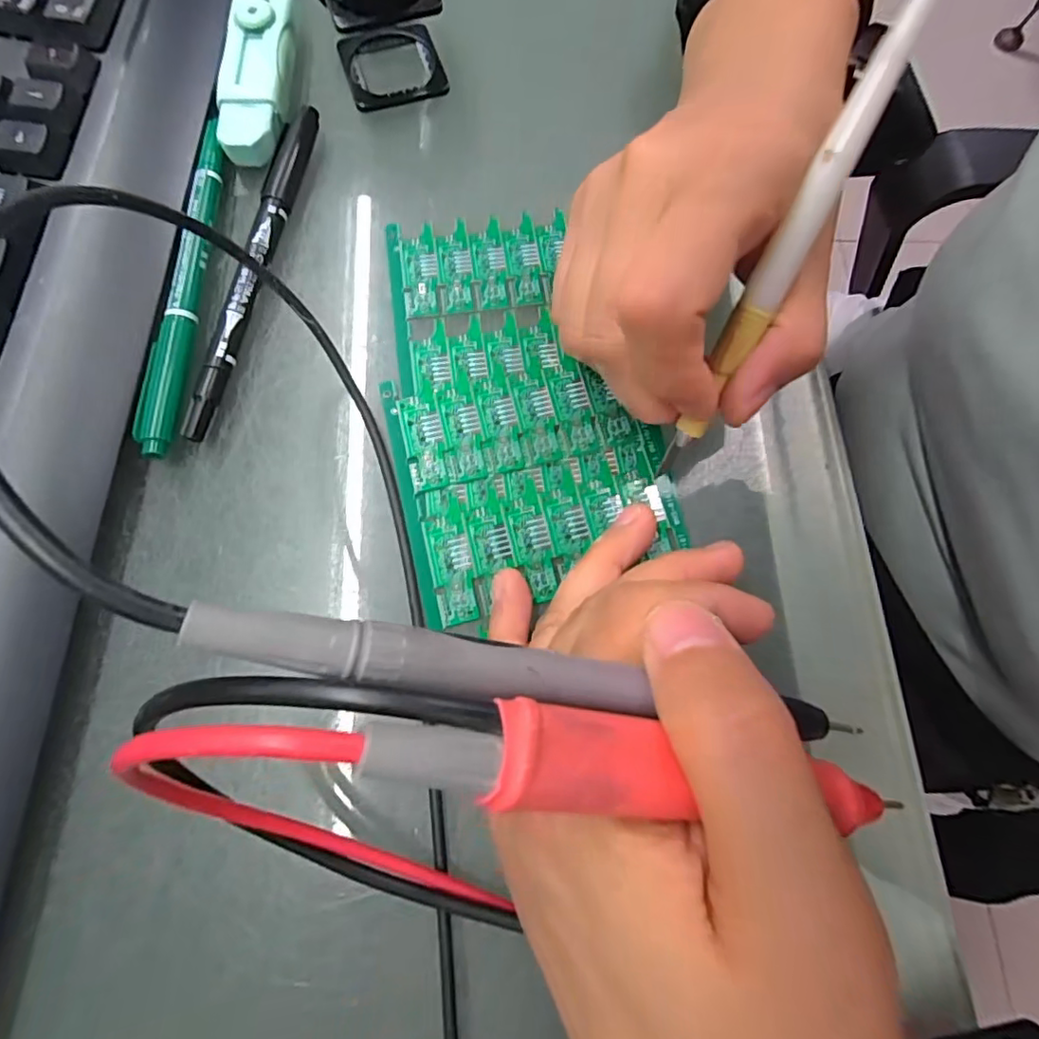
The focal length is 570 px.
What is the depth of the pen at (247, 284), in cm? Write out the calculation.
Opposite edges: (310, 107), (196, 443)
Physical span across the line of sight ≈ 13.0 cm
Span in the image = √((310 − 196)² + (443 − 107)²) = 355 px
Depth = focal length × physical span / span in the image = 570 × 13.0 / 355 = 20.9 cm
